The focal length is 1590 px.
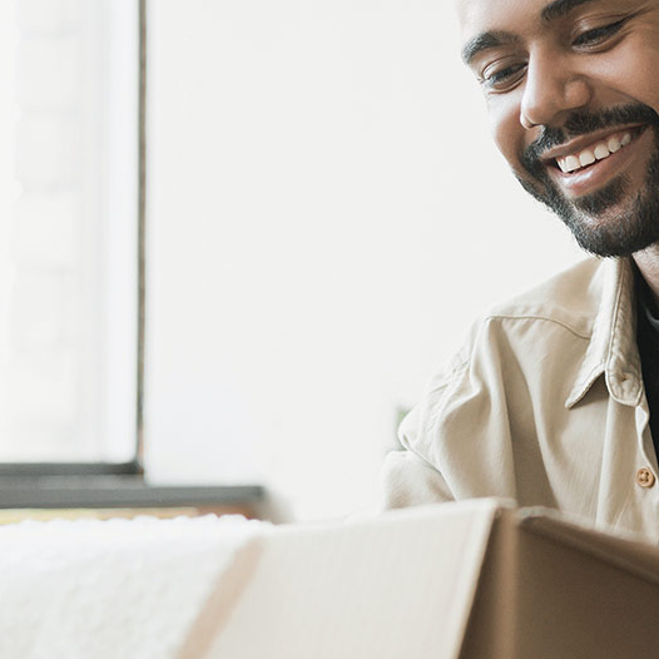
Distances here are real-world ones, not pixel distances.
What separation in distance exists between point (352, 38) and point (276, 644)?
2.47m

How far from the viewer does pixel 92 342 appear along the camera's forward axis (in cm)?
294

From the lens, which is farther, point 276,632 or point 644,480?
point 644,480

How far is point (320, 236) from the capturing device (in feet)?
9.46

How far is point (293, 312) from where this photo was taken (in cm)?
287

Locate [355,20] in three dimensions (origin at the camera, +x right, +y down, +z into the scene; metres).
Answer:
(0.05, -0.55, 2.91)

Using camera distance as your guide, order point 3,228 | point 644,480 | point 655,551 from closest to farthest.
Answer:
point 655,551 → point 644,480 → point 3,228

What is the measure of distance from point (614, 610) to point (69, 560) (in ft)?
0.62

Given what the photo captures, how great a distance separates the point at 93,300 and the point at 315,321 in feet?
1.36

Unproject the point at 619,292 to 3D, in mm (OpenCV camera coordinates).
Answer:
(232, -30, 1264)

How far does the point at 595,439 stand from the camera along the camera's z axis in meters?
1.21

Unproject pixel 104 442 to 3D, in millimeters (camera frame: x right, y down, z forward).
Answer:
(-406, 207, 2931)

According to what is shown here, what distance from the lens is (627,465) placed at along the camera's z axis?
1.18 meters

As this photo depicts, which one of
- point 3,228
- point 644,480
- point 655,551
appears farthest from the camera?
point 3,228

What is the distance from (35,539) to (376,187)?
2.32 metres

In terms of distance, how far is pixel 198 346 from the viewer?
114 inches

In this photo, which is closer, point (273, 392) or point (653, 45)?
point (653, 45)

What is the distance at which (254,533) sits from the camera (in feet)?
1.80

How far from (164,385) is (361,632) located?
2439 mm

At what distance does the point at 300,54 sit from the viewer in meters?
2.93

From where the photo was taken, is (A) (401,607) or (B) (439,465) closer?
(A) (401,607)

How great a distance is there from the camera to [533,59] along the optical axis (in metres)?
1.24

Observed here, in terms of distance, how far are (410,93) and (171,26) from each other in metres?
0.47
